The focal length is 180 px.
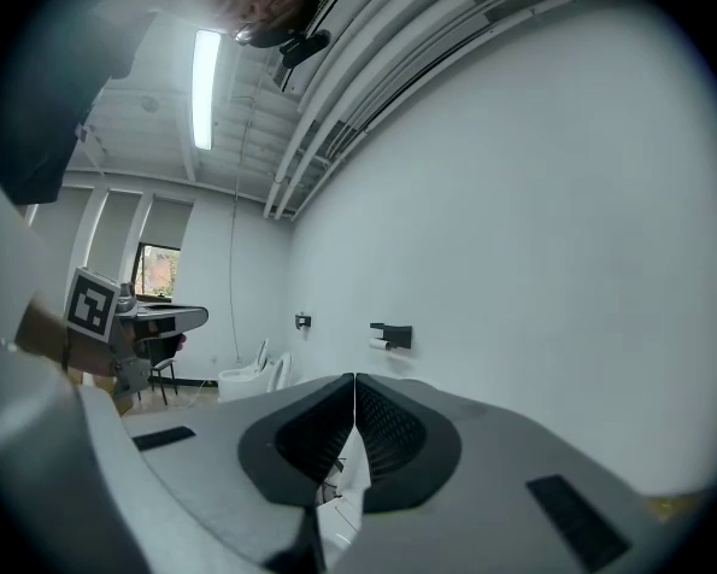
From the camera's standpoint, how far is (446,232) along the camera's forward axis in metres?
0.69

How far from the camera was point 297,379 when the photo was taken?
1.25 metres

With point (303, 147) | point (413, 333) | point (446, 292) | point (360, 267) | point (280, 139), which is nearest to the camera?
point (446, 292)

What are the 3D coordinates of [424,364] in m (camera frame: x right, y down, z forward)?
(0.267, 0.314, 0.684)

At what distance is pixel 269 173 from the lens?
7.002 ft

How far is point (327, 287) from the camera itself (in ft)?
4.88

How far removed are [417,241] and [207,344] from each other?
278.5cm

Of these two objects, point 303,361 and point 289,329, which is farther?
point 289,329

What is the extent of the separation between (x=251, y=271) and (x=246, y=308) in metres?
0.53

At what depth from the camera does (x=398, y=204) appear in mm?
941

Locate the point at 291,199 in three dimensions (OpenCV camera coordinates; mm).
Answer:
(-1053, -1367, 2625)

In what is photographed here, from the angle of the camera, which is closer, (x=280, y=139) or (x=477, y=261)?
(x=477, y=261)

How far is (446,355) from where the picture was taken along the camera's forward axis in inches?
24.25

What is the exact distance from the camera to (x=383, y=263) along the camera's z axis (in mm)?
973

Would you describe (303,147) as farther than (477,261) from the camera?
Yes

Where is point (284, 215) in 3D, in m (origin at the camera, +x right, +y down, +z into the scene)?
(-1.152, -1.127, 2.669)

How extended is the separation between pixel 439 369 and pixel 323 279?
3.893 ft

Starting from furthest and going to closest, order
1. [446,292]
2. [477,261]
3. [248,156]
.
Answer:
1. [248,156]
2. [446,292]
3. [477,261]

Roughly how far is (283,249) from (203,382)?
89.93 inches

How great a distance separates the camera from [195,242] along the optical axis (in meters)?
2.06

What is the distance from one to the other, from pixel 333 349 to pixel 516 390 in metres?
1.11

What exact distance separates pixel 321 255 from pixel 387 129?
119.2cm

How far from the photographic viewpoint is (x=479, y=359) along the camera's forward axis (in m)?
0.52
